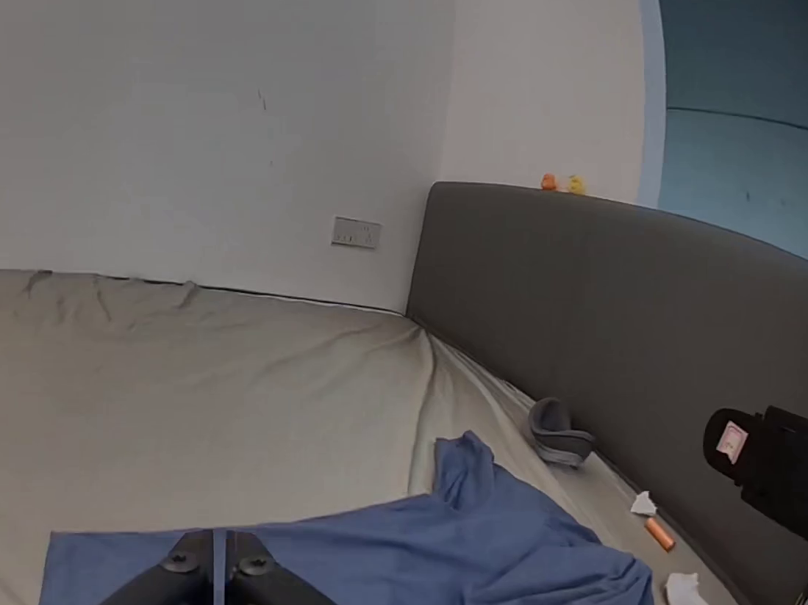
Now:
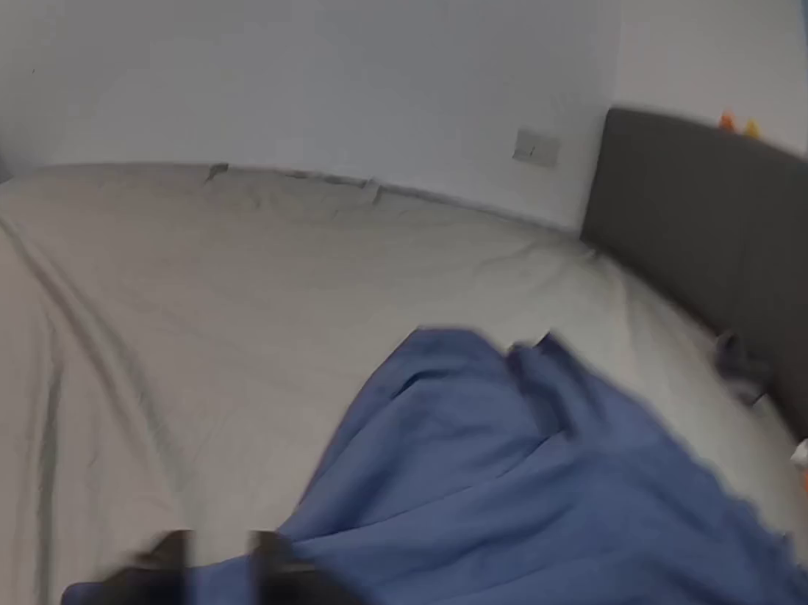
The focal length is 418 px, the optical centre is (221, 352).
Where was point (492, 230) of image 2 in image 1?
[301, 323]
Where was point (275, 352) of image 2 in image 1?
[8, 494]
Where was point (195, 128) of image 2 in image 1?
[21, 233]
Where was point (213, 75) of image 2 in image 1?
[39, 181]
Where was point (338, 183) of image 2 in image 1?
[153, 286]
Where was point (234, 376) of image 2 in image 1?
out of view
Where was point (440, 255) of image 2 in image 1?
[224, 364]
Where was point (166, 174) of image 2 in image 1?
out of view
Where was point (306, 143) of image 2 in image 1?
[125, 246]
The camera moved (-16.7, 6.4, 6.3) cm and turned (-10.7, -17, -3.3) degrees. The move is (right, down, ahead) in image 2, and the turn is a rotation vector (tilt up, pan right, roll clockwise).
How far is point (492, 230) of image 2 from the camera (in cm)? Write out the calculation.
Match in image 1: (301, 323)
Lens distortion: too large to triangulate
Estimated depth ≈ 92.1 cm
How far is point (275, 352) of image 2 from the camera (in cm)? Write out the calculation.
Match in image 1: (8, 494)
Lens distortion: too large to triangulate
Estimated depth ≈ 42.9 cm
